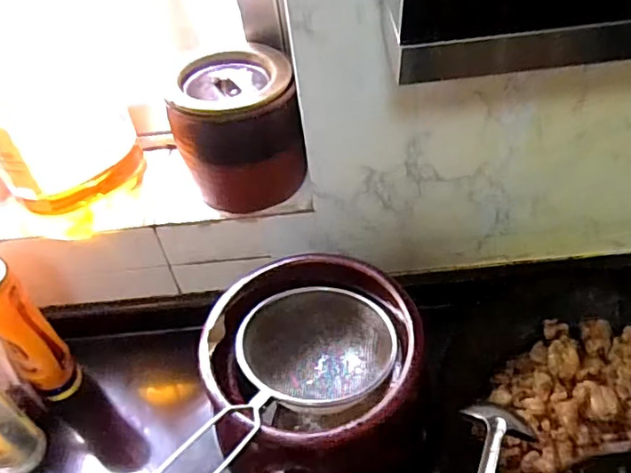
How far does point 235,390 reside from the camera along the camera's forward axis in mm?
505

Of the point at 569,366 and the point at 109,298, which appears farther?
the point at 109,298

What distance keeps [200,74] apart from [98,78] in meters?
0.12

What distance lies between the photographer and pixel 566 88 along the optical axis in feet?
1.84

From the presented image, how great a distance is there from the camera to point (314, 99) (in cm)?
55.5

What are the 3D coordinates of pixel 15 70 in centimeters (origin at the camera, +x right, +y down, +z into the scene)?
(-29.8, -16.5, 57.3)

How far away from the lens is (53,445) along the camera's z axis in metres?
0.69

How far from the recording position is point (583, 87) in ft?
1.84

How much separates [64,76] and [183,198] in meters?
0.18

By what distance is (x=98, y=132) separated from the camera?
0.64 metres

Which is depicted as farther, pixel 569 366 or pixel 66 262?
pixel 66 262

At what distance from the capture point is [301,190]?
65.8 centimetres

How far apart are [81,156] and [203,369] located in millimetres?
289

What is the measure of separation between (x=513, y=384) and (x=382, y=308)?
0.554ft

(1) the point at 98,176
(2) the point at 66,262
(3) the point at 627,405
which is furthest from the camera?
(2) the point at 66,262

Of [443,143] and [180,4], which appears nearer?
[443,143]

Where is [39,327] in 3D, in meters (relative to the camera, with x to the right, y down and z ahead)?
(-0.304, 0.100, 0.636)

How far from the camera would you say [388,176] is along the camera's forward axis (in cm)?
63.1

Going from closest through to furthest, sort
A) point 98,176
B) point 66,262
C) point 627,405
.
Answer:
point 627,405, point 98,176, point 66,262

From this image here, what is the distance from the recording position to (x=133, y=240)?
27.21 inches

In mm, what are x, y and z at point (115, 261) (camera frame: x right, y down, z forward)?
(-247, 31, 713)

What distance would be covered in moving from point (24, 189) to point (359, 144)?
351 millimetres

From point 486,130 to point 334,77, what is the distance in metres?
0.17
